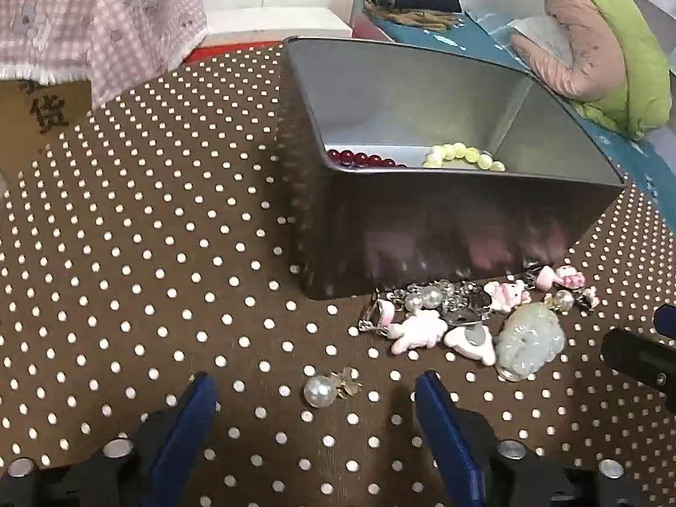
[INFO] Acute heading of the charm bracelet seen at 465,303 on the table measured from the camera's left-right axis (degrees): 9
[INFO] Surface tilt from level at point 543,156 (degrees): 88
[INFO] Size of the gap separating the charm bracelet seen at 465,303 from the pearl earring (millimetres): 16
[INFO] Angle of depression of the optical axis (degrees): 54
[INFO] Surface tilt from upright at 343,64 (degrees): 1
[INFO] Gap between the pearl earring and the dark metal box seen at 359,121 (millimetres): 29
